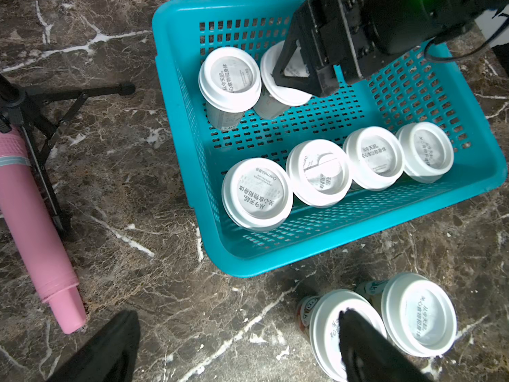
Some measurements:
**To have a horizontal scan of the image reach the table cup at 324,328 before the pink slim bottle at 22,210, should it begin at the right or left edge?**
right

**To shift the view from the pink slim bottle at 22,210 toward the table cup at 324,328, should the camera pan left or right?**
right

